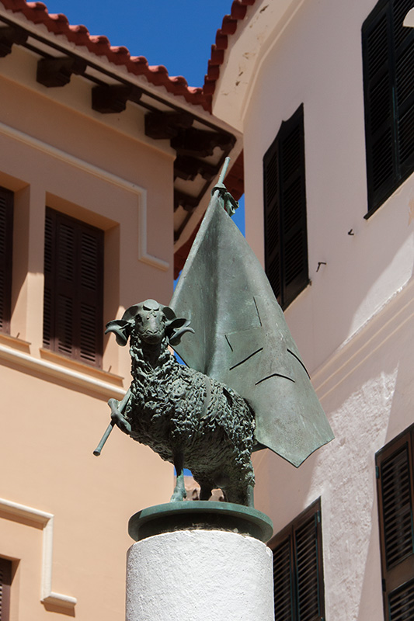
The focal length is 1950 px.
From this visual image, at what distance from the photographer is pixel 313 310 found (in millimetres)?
14855

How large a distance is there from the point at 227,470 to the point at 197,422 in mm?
429

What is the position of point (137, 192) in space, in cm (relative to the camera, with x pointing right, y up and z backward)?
(-69, 117, -1924)

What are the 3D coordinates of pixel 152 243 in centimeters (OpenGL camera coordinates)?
(-53, 66, -1905)

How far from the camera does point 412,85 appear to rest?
1362cm

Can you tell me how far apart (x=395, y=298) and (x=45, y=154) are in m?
6.29

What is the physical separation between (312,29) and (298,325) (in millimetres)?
2750

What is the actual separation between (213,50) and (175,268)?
4.79m

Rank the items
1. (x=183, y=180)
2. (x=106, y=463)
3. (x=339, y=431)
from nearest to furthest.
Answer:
(x=339, y=431)
(x=106, y=463)
(x=183, y=180)

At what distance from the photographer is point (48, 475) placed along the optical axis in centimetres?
1623

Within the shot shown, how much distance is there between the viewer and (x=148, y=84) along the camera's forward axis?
1851cm

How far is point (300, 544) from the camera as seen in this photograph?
1390cm

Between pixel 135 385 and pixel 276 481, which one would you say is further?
pixel 276 481

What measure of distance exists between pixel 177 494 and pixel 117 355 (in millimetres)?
8992

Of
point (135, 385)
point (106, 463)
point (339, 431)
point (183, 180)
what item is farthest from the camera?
point (183, 180)

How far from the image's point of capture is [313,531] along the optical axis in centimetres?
1374

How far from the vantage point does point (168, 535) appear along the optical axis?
8403 millimetres

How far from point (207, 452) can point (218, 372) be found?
2.93ft

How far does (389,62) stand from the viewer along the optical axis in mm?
14118

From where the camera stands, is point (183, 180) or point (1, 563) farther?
point (183, 180)

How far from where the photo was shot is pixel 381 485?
12480mm

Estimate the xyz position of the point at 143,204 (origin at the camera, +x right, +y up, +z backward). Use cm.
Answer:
(-63, 104, -1921)
